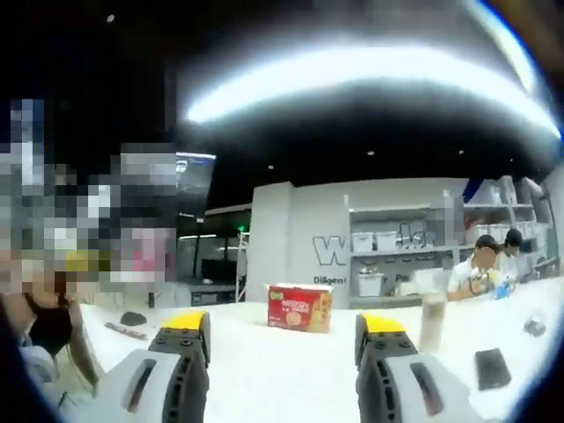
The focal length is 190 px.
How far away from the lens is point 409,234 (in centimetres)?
242.0

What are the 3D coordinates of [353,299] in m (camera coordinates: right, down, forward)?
(0.839, 0.870, 2.008)

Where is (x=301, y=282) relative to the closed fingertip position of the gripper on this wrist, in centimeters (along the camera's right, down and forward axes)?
(27.7, 84.0, 276.6)

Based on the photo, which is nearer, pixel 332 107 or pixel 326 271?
pixel 332 107

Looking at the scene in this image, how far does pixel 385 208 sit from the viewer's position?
7.099 ft

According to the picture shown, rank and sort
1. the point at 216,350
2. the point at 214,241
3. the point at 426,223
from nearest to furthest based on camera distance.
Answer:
the point at 216,350, the point at 426,223, the point at 214,241

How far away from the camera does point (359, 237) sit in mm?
2211

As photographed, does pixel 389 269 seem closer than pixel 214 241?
Yes

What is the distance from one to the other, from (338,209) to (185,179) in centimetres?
259.2

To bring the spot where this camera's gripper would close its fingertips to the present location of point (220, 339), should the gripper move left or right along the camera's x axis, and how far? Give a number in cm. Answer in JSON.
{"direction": "left", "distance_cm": 20.2}

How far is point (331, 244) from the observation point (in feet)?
9.451

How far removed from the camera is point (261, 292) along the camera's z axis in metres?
2.831

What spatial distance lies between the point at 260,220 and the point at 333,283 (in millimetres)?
1593

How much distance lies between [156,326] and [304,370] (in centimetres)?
46.8

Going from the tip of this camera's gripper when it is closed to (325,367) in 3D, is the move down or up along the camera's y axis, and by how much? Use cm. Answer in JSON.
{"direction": "down", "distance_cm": 26.1}

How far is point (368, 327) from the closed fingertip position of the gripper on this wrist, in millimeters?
58

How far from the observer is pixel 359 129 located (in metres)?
1.974

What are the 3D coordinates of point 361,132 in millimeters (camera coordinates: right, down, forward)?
(998, -1207, 2021)

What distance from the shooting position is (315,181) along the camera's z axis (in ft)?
10.456

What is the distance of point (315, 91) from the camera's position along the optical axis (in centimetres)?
156.0

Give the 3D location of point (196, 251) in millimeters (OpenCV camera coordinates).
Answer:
(-2183, 627, 4306)

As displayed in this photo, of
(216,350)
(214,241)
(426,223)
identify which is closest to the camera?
(216,350)

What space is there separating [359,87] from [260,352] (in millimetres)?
2207

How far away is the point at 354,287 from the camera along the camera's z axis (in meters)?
2.309

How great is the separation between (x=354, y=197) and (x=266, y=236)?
160.6 cm

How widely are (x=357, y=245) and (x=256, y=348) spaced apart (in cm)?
202.8

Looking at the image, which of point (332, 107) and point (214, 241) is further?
point (214, 241)
